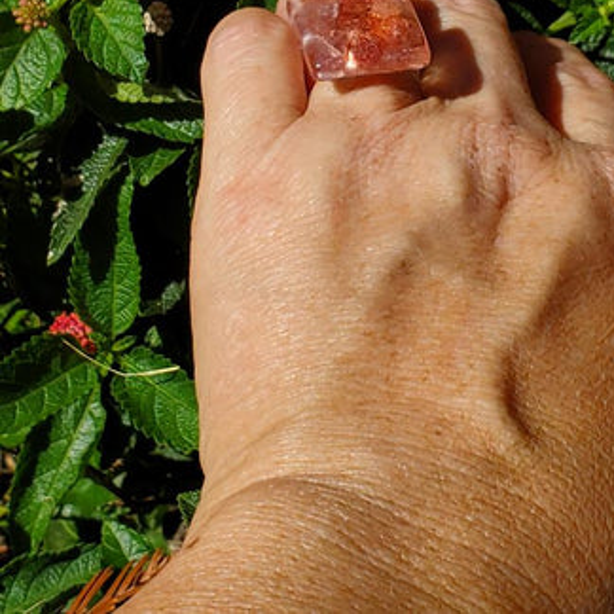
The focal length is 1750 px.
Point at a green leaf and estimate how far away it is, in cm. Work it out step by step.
Location: (54, 465)
Edge pixels: (16, 541), (97, 378)
Apparent size = √((97 − 16)² + (541 − 378)²) = 182 px
Physical size ≈ 3.4 cm
Distance = focal length × physical size ÷ apparent size = 1750 × 3.4 ÷ 182 = 32.7 cm
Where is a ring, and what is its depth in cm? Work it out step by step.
Location: (359, 29)
Edge pixels: (288, 18), (425, 38)
Apparent size = √((425 − 288)² + (38 − 18)²) = 138 px
Physical size ≈ 2.2 cm
Distance = focal length × physical size ÷ apparent size = 1750 × 2.2 ÷ 138 = 27.9 cm
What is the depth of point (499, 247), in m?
0.271
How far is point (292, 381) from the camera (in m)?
0.258
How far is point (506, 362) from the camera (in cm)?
26.0
